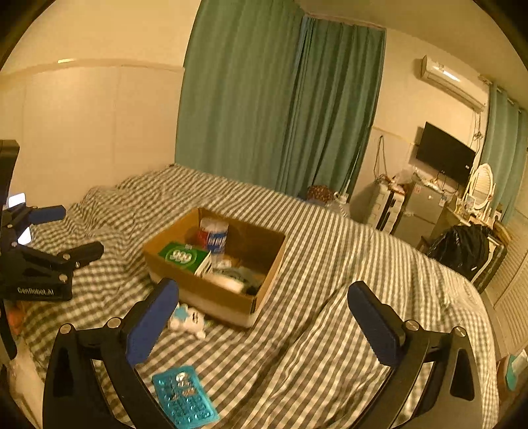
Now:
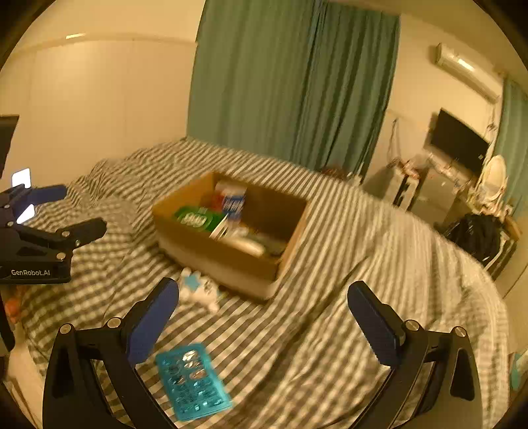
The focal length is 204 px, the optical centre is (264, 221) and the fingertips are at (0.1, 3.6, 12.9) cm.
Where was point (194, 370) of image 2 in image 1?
[186, 388]
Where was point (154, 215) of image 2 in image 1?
[144, 251]
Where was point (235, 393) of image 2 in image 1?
[221, 407]
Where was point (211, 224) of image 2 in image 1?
[196, 261]
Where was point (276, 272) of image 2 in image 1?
[253, 307]
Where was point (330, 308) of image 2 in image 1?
[306, 334]
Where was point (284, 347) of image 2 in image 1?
[264, 368]
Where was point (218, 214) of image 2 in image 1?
[202, 251]
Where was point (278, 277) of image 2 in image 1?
[256, 309]
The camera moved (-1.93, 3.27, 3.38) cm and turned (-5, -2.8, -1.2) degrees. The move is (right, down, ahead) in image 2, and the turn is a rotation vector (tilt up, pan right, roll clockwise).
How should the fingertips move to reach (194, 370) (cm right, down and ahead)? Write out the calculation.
Match in image 1: (186, 388)
Lens distortion: too large to triangulate
Depth ≈ 18.7 cm
Right of the camera ≈ -8.3 cm
Down from the camera ≈ 17.9 cm
From the fingertips = (right, down, depth) − fingertips = (-8.3, 17.9, 18.7) − (0.1, 3.6, 12.9) = (-8.4, 14.3, 5.8) cm
Between the fingers? no
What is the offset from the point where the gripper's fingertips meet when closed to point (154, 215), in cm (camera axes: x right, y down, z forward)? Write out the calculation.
Match in image 1: (144, 251)
Lens distortion: too large to triangulate
Depth ≈ 28.4 cm
Right of the camera ≈ -16.9 cm
Down from the camera ≈ -1.0 cm
From the fingertips = (right, down, depth) − fingertips = (-16.9, -1.0, 28.4) − (0.1, 3.6, 12.9) = (-17.0, -4.6, 15.5) cm
Between the fingers? no
